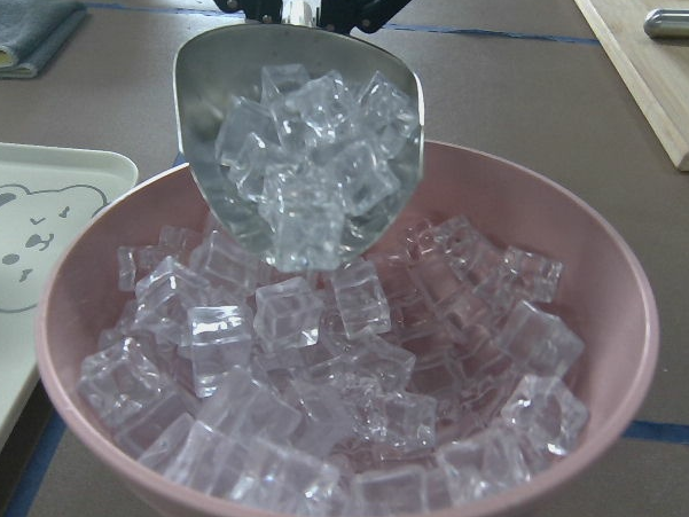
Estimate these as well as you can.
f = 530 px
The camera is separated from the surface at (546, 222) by 0.225 m.
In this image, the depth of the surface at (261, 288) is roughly 0.221 m.
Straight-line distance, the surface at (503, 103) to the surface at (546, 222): 0.242 m.
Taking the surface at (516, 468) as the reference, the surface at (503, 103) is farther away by 0.270 m.
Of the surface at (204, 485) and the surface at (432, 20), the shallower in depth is the surface at (204, 485).
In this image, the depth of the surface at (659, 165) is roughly 0.386 m.
